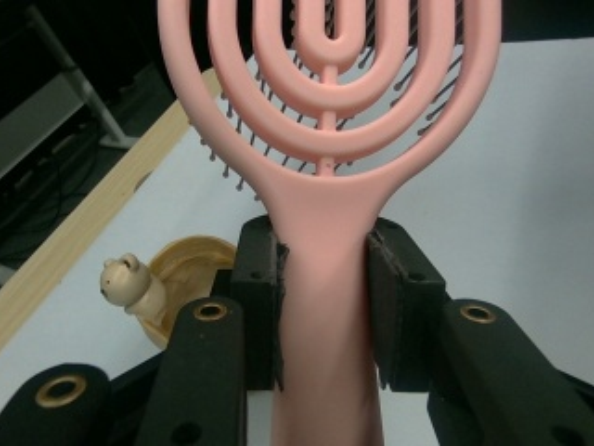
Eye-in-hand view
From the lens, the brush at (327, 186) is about 8.1 centimetres away.
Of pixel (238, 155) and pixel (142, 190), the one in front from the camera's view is pixel (238, 155).
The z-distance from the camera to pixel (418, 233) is 30.5 centimetres.
